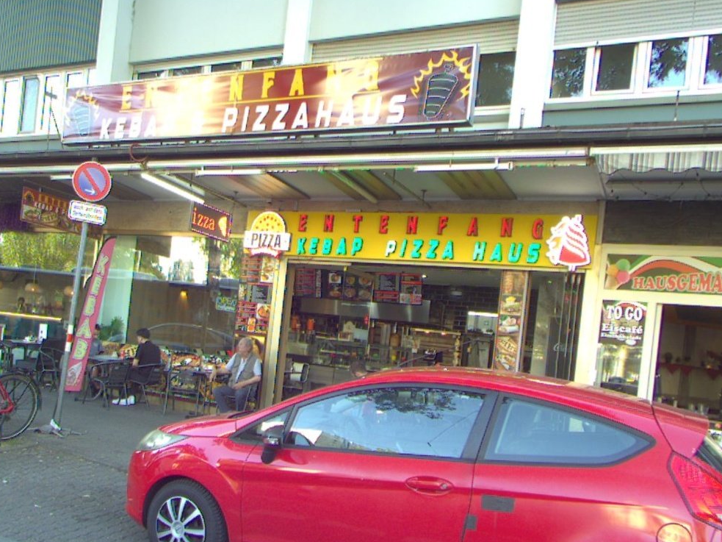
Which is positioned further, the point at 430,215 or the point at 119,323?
the point at 119,323

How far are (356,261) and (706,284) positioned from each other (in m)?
4.32

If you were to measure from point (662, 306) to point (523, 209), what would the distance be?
200 cm

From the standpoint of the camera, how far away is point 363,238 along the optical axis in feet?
34.5

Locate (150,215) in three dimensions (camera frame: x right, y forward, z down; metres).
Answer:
(-3.60, 12.13, -0.92)

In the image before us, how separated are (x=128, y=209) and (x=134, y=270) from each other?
1038 mm

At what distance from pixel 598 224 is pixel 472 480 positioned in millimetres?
6247

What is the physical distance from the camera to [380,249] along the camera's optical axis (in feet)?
34.0

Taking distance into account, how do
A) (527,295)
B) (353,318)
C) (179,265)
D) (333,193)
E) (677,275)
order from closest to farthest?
1. (677,275)
2. (527,295)
3. (333,193)
4. (179,265)
5. (353,318)

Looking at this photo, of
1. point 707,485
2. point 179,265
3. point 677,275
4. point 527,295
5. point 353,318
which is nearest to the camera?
point 707,485

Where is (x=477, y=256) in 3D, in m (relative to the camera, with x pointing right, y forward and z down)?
(1.47, 9.80, -0.17)

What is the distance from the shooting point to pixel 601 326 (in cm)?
920

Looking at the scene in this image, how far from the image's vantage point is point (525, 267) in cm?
965

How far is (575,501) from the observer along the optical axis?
3643mm

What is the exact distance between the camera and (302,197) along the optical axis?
427 inches

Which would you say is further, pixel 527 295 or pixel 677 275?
pixel 527 295

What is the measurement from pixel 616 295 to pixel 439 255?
2.22 meters

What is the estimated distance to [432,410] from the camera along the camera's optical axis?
418cm

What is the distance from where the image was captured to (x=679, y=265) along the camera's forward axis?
9002 millimetres

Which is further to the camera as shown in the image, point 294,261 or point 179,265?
point 179,265

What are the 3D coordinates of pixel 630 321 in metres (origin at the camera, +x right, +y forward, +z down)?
(3.15, 9.09, 0.60)

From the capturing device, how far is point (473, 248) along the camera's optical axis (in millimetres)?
9854

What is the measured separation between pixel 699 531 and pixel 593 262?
19.9 feet
